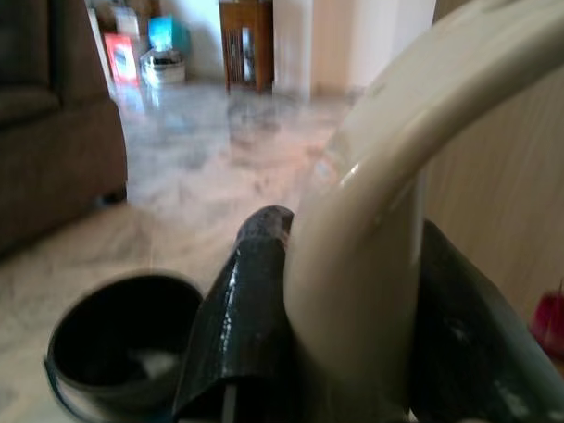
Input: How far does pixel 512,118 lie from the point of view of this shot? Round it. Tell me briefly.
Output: 28 inches.
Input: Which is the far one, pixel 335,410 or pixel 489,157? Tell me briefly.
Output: I think pixel 489,157.
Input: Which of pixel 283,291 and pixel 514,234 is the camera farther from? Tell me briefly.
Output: That would be pixel 514,234.
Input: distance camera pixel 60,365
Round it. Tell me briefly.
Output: Roughly 26 inches.
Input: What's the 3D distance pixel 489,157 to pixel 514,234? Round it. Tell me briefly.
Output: I'd say 7 inches.
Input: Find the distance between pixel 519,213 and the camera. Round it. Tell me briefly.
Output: Close to 31 inches.
